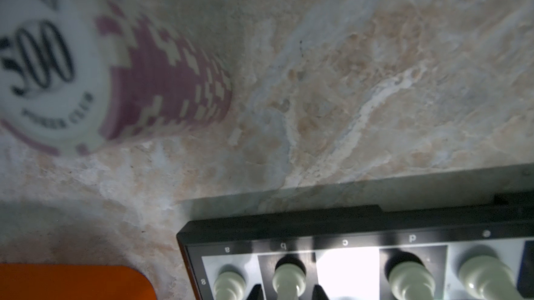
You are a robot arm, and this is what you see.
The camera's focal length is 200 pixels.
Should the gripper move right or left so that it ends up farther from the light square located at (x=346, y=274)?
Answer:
left
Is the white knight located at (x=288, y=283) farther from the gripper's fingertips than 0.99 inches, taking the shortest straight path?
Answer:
No.
